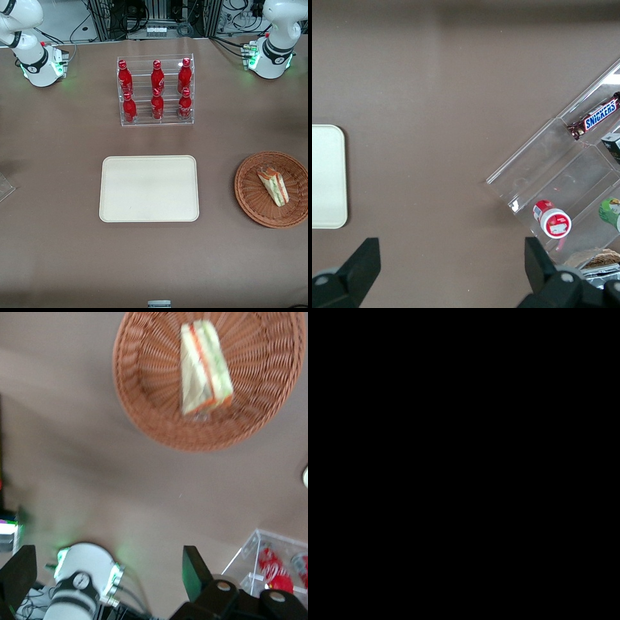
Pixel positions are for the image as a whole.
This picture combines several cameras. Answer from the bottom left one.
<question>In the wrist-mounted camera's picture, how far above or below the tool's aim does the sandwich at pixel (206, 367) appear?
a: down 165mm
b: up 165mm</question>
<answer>b</answer>
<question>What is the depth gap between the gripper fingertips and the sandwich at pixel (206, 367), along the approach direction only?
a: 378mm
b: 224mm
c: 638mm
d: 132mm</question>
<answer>b</answer>
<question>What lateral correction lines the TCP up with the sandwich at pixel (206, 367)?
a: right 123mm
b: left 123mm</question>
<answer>a</answer>
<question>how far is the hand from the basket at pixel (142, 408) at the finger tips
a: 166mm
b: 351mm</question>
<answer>b</answer>
